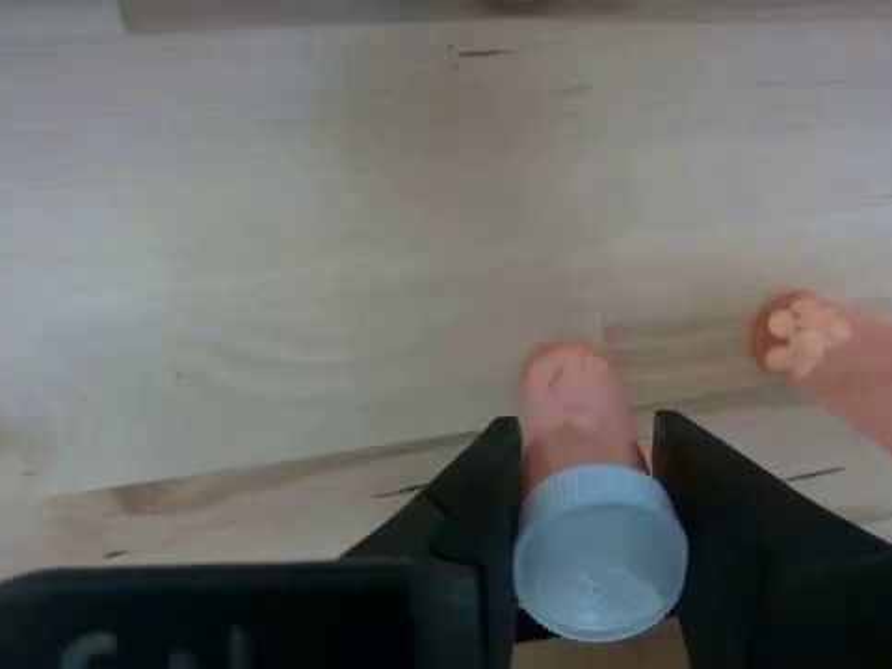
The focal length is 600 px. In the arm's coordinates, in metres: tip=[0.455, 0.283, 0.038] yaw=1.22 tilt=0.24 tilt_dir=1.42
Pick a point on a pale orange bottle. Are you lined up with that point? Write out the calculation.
Pale orange bottle: at (588, 500)
Going straight down, the gripper lands at: (580, 445)
Offset right in the image ~ -0.009 m
Offset up in the image ~ 0.007 m (measured parallel to the ground, though from here the point appears below the landing spot)
Image right, in the arm's axes = (cos(yaw), sin(yaw)) = (cos(1.22), sin(1.22)) = (0.344, 0.939)
Image up, in the arm's axes = (-sin(yaw), cos(yaw)) = (-0.939, 0.344)
Move = offset right * image right + offset up * image up = -0.009 * (0.344, 0.939) + 0.007 * (-0.939, 0.344) = (-0.010, -0.006) m
New position = tip + move = (0.455, 0.283) + (-0.010, -0.006) = (0.445, 0.277) m
Length of the move = sqrt((-0.010)**2 + (-0.006)**2) = 0.012 m
Lined up (within 0.02 m)? 0.012 < 0.02, so yes
